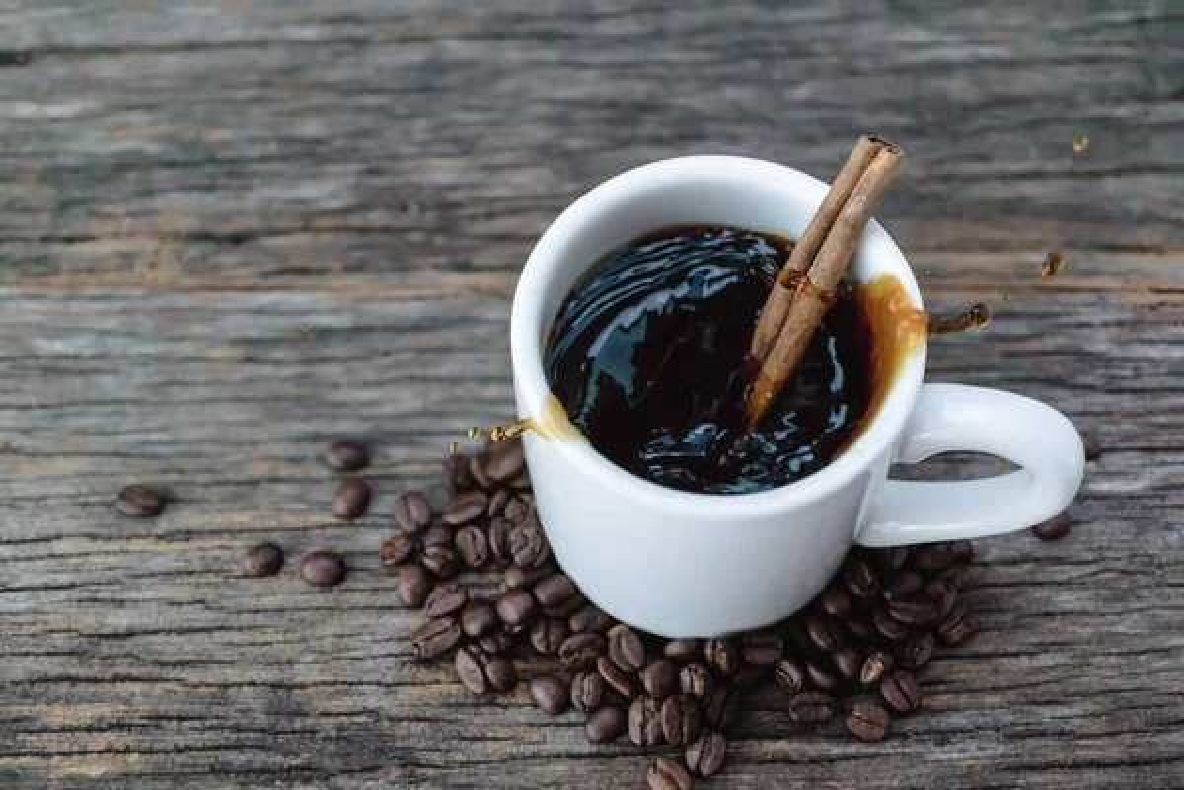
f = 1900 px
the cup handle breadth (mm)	31
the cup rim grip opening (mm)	77
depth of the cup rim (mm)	354
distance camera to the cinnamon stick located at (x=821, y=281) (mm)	365
